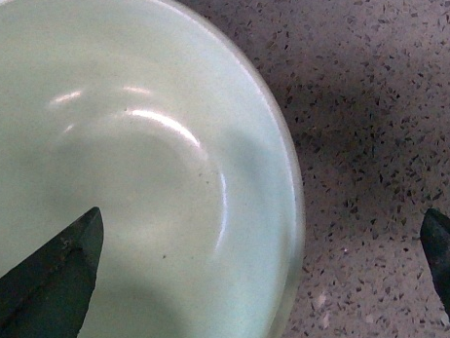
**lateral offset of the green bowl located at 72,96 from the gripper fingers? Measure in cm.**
Around 6.7 cm to the left.

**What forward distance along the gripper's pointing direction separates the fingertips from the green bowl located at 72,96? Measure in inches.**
2.5 in or so.

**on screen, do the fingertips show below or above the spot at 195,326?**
The fingertips appear above the spot at 195,326 in the camera image.

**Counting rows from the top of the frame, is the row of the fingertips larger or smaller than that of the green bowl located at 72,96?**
The row number is larger for the fingertips.

